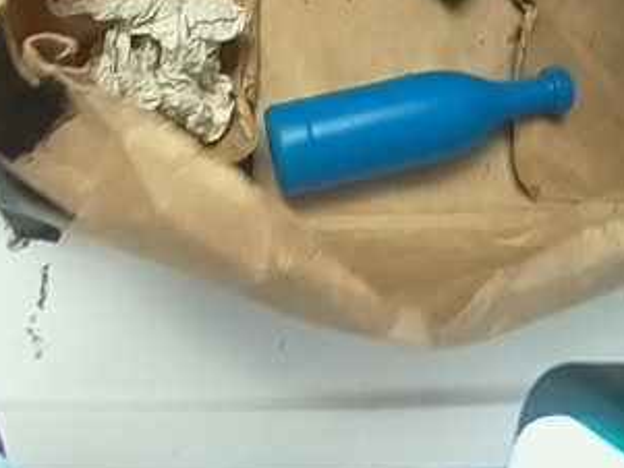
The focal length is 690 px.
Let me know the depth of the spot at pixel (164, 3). 23.1 centimetres
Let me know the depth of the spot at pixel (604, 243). 14.2 centimetres
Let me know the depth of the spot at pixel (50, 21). 25.1 centimetres
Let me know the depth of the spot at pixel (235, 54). 24.9 centimetres
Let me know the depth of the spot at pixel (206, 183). 14.1 centimetres
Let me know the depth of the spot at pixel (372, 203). 26.4 centimetres
